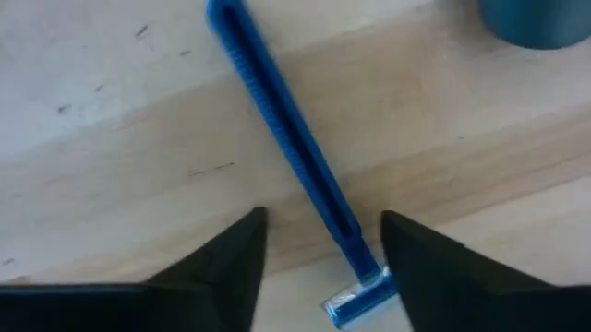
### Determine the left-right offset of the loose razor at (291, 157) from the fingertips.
0.012 meters left

